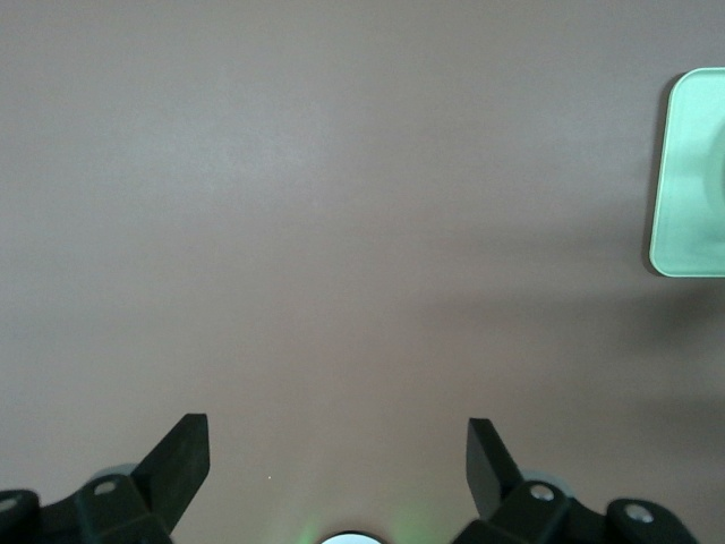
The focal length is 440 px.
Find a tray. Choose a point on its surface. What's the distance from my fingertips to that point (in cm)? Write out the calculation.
Where the fingertips would meet: at (338, 442), depth: about 16.4 cm
Tray: at (690, 169), depth: about 57.3 cm
Forward = object depth - fingertip depth = 57.3 - 16.4 = 40.9 cm
Right of the fingertips: about 43.8 cm
Down from the fingertips: about -20.4 cm
Total distance = sqrt(forward^2 + right^2 + down^2) = sqrt(40.9^2 + 43.8^2 + (-20.4)^2) = 63.3 cm
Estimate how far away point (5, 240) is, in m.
0.63
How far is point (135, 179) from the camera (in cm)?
60.8
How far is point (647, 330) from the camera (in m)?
0.62
